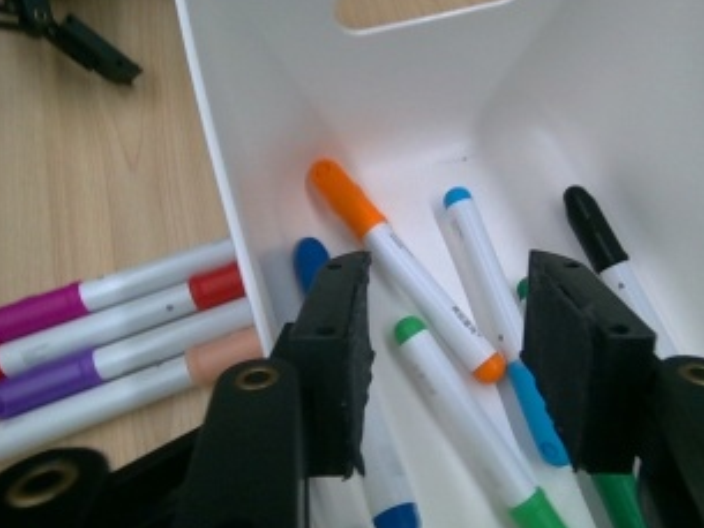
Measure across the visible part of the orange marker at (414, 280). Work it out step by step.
True size ≈ 13.5 cm
Edge pixels: (315, 163), (497, 378)
Size in pixels = √((497 - 315)² + (378 - 163)²) = 282 px
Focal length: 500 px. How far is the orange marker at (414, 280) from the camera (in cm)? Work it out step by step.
Distance = focal length · true size / size in pixels = 500 · 13.5 / 282 = 23.9 cm
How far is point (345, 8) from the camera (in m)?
0.317
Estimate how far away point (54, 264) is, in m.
0.240
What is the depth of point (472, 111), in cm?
26.4
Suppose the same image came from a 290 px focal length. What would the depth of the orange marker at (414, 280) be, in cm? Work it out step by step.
Distance = focal length · true size / size in pixels = 290 · 13.5 / 282 = 13.9 cm
